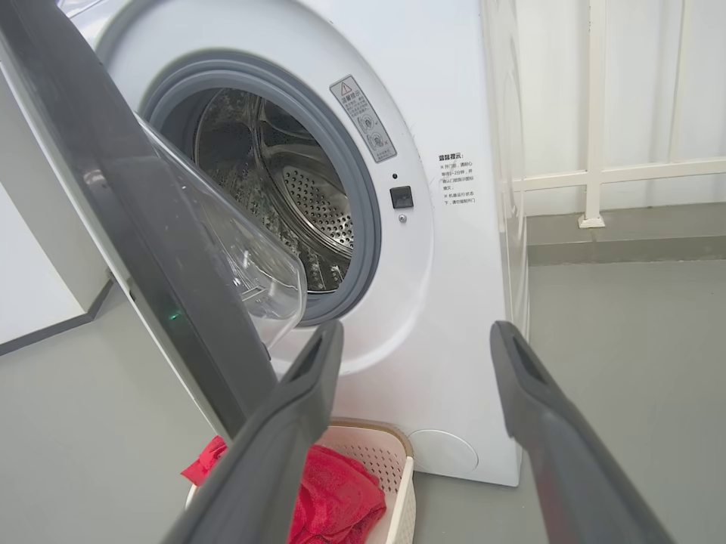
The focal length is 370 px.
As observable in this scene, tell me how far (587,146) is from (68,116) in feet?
3.429

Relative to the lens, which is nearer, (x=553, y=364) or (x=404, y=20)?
(x=404, y=20)

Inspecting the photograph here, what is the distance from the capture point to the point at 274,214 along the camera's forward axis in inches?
29.26

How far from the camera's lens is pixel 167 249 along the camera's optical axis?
180 mm

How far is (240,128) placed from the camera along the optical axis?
66.1 centimetres

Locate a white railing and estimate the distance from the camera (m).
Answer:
(595, 114), 0.818 m

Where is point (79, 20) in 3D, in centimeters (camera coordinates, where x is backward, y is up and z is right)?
(-37.7, 24.8, -27.9)

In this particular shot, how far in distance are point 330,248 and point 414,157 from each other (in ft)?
1.441

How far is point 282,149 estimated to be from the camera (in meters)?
0.693

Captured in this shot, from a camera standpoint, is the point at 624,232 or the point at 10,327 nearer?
the point at 624,232

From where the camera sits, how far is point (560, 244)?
3.144 feet

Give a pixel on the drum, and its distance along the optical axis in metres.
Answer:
(300, 197), 0.731 metres

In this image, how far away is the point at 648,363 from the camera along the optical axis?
0.617 meters

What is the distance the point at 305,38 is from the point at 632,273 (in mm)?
955

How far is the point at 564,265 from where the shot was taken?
3.264ft

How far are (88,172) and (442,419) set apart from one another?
1.402ft

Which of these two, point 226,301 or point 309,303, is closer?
point 226,301

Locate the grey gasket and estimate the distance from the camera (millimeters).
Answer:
(367, 227), 386 millimeters

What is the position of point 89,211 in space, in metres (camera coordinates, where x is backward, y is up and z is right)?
(-0.169, 0.026, -0.117)

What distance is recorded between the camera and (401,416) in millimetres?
483
